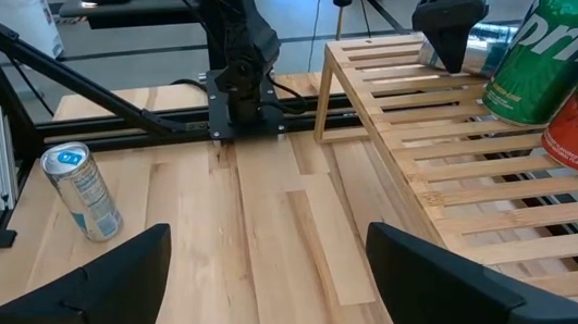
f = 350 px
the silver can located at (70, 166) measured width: 48 mm
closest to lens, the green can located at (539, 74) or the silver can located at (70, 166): The green can
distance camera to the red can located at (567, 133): 286 mm
